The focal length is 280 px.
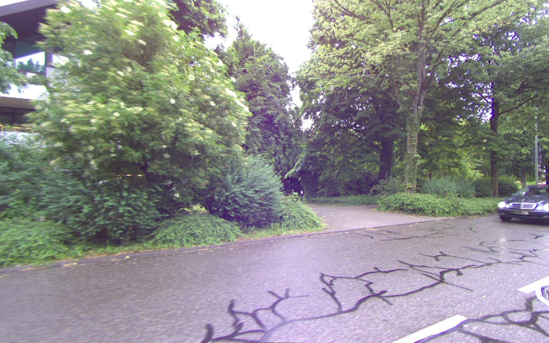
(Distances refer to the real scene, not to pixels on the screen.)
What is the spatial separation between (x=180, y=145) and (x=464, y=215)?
12091mm

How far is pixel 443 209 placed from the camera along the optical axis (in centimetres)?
1232

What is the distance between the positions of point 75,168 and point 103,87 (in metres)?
1.66

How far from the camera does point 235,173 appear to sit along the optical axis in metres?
7.77

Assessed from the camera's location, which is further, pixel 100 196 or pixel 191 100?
pixel 191 100

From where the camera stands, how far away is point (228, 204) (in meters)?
7.49

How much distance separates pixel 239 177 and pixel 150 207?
93.7 inches

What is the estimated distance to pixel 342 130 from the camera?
21.8 metres

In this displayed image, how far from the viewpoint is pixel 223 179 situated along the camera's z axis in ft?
24.9

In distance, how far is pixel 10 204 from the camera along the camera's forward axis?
5.69 metres

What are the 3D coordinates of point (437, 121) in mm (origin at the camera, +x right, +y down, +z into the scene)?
(9219, -2889, 16086)

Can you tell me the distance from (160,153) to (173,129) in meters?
0.59

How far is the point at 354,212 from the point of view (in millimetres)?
12037

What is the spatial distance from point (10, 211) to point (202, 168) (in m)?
3.97

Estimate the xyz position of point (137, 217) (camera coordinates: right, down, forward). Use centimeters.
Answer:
(-309, 93, 624)

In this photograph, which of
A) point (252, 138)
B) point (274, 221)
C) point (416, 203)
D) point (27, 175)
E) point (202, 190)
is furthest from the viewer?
point (416, 203)

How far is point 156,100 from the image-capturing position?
554cm

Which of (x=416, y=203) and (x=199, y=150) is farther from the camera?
(x=416, y=203)

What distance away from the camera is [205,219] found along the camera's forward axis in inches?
278

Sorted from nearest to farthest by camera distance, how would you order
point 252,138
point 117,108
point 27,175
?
1. point 117,108
2. point 27,175
3. point 252,138

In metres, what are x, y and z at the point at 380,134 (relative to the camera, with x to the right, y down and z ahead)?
(6.29, -2.28, 17.02)

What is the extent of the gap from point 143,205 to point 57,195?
1606 millimetres

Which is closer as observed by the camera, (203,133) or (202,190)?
(203,133)
